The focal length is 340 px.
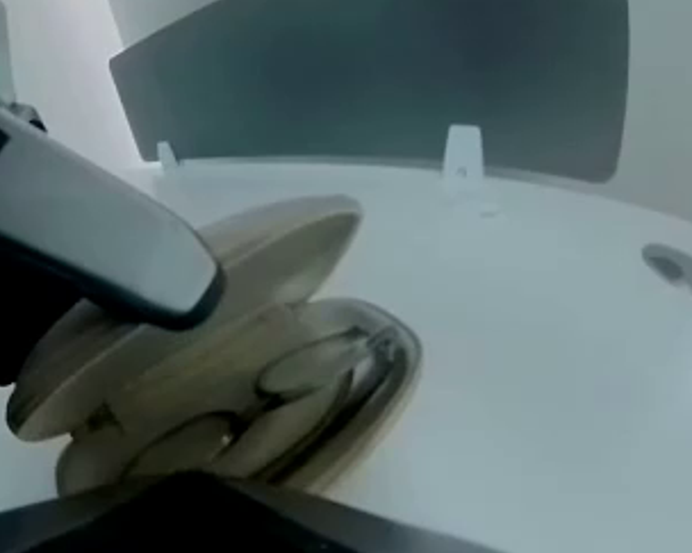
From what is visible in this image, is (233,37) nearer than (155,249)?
No

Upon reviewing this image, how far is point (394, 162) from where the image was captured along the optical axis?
1.464ft

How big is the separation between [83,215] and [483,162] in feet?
1.349

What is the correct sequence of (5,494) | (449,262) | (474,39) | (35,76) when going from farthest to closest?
(35,76)
(474,39)
(449,262)
(5,494)

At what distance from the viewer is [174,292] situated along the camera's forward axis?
6.9 cm

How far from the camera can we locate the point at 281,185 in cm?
43.8

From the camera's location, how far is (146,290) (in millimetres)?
66

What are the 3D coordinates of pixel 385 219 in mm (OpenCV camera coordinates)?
(38, -53, 339)

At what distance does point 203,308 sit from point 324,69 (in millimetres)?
425

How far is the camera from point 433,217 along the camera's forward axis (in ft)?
1.102

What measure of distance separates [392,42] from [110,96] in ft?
2.739

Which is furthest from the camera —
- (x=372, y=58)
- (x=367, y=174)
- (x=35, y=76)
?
(x=35, y=76)

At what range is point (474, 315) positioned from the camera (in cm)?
22.8

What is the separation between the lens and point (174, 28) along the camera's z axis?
0.438m

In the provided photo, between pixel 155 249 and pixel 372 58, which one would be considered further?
pixel 372 58

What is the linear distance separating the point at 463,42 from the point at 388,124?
0.125 metres

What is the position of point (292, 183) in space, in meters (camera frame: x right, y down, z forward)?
(-0.064, -0.121, 0.441)

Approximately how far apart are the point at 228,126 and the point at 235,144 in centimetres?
3.2

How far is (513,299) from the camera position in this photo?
9.40 inches

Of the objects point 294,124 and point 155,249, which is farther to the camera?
point 294,124

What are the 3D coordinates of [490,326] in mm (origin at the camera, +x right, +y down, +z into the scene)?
(88, 29, 219)

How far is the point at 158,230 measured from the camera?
0.069 meters

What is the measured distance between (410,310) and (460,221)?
0.133 meters
